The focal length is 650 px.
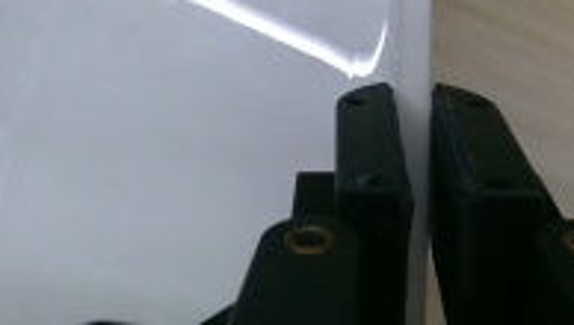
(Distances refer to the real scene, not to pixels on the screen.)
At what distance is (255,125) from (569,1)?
105 millimetres

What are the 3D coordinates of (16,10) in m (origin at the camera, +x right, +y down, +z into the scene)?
(-0.089, -0.051, 0.216)

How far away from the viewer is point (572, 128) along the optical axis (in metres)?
0.176

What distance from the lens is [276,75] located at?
0.193 meters

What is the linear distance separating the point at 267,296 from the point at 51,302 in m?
0.139

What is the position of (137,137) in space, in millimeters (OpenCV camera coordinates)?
(-44, -8, 195)

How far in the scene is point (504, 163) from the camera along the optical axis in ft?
0.247

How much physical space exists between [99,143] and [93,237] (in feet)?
0.092

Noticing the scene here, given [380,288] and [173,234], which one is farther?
[173,234]

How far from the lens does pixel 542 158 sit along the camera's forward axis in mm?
174

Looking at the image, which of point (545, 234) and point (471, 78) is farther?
point (471, 78)

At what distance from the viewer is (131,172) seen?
0.630ft

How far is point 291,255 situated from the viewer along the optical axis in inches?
2.65

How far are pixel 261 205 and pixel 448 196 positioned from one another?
0.357 ft

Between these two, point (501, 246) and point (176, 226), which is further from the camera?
point (176, 226)

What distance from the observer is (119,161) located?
0.636 ft

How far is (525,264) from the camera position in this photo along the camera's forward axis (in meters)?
0.071
